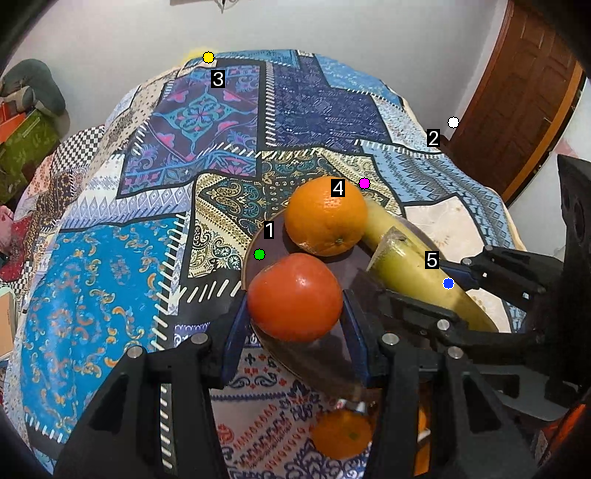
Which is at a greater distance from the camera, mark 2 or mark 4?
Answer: mark 2
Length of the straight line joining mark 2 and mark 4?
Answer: 85.1 inches
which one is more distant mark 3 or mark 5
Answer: mark 3
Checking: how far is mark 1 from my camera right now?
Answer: 6.9 inches
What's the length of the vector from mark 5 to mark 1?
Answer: 5.3 inches
